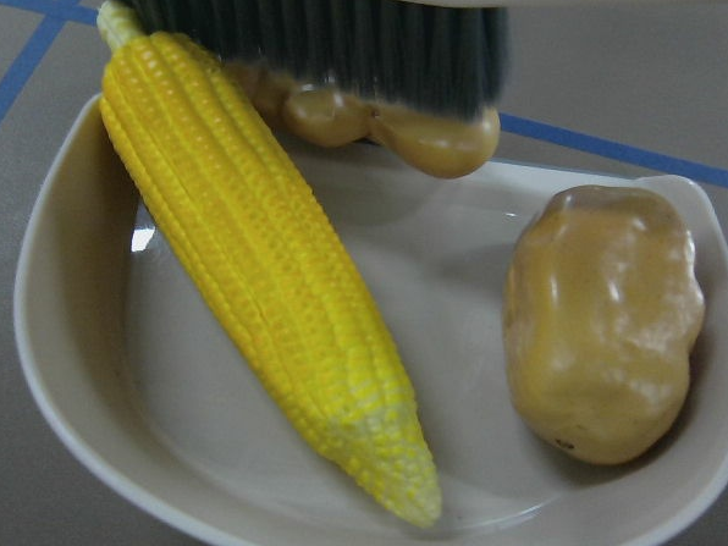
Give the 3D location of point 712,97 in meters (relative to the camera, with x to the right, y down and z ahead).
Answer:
(0.175, -0.088, 0.283)

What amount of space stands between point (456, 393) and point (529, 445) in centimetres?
3.1

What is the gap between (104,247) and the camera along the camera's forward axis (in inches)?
8.19

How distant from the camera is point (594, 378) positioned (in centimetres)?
16.4

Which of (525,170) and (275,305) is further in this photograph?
(525,170)

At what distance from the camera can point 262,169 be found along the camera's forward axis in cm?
18.0

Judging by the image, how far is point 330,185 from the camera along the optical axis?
23.7 centimetres

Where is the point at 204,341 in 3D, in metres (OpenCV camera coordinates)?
(-0.057, 0.025, 0.204)

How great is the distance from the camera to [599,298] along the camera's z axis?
16.9cm

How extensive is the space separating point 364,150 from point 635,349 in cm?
13.6

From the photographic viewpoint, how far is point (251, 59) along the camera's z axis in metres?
0.205

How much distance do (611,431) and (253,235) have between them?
0.122 meters

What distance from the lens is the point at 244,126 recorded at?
7.34 inches

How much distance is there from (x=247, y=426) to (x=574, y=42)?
0.803 feet

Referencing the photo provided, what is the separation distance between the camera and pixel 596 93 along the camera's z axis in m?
0.276

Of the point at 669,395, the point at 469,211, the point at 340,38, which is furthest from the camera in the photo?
the point at 469,211

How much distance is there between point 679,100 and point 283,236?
22.2 centimetres

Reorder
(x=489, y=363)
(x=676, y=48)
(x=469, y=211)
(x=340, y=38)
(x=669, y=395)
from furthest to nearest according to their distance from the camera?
(x=676, y=48), (x=469, y=211), (x=489, y=363), (x=340, y=38), (x=669, y=395)

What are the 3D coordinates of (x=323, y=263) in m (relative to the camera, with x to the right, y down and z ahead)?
(-0.012, -0.003, 0.172)

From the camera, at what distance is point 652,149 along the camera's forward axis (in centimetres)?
26.5

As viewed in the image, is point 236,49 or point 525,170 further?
point 525,170

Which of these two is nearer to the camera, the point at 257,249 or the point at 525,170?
the point at 257,249

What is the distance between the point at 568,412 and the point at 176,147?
0.147 metres
